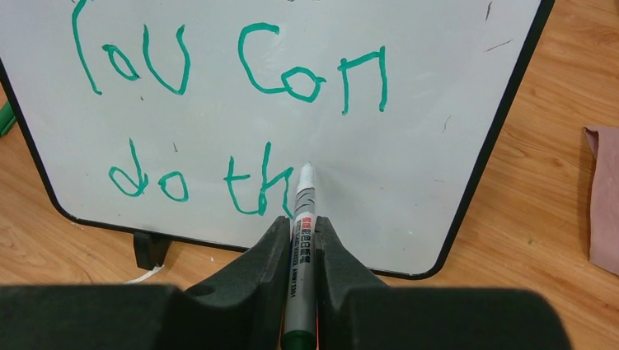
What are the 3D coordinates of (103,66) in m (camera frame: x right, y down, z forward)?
(-0.118, -0.062, 0.206)

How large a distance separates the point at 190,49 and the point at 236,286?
0.155m

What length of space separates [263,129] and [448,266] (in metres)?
0.191

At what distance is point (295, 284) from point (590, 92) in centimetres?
40.8

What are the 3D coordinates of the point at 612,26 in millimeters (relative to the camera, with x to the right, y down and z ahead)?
(352, -172, 401)

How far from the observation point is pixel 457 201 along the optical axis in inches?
8.63

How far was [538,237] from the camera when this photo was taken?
0.973 feet

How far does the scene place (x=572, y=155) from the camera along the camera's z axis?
0.330 metres

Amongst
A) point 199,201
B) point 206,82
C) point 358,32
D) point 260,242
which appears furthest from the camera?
point 199,201

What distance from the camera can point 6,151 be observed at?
340mm

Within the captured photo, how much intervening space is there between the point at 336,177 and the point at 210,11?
0.381 ft

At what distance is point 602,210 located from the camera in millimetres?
291

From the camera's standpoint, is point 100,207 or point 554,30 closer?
point 100,207

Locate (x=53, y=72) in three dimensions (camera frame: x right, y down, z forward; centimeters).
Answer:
(-15.2, -6.1, 21.3)

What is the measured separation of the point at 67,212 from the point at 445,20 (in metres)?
0.293

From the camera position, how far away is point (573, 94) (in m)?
0.361

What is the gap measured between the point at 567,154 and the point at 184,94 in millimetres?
344

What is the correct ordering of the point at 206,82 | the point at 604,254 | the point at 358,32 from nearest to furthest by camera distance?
1. the point at 358,32
2. the point at 206,82
3. the point at 604,254

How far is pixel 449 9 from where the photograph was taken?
6.45 inches

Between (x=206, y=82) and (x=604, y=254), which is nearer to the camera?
(x=206, y=82)

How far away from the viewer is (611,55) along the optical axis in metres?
0.383

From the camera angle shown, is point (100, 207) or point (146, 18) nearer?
point (146, 18)

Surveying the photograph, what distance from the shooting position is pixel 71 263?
0.293m
